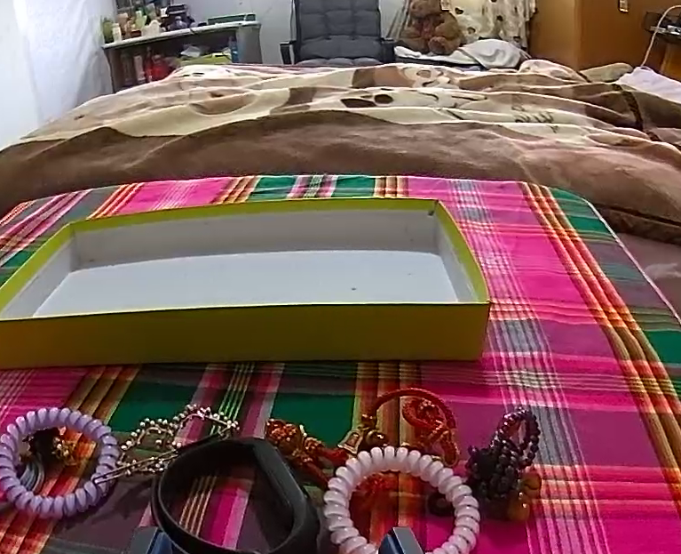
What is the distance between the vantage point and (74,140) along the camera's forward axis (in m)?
0.92

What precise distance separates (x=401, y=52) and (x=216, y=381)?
2.61 m

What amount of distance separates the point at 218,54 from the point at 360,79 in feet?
4.61

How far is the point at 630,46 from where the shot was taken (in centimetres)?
196.2

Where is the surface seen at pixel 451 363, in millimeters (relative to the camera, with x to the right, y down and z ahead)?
(56, 42, 271)

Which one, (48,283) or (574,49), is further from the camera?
(574,49)

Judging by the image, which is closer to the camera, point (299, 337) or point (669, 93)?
point (299, 337)

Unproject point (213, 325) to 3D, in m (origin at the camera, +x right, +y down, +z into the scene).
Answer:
(-0.061, 0.022, 0.258)

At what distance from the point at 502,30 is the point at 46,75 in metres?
2.25

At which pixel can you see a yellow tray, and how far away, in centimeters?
(239, 333), 26.1 centimeters

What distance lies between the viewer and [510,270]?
1.188 feet

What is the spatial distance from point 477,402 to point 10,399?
0.24 meters

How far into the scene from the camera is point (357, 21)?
106.70 inches

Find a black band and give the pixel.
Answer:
(234, 510)

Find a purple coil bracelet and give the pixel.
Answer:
(52,461)

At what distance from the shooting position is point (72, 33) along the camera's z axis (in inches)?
88.37

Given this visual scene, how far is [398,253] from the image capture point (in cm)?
37.9

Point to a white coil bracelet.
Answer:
(399, 506)

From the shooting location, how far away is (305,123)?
1.00m

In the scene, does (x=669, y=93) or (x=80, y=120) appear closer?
(x=80, y=120)

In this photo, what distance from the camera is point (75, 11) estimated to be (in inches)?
88.21
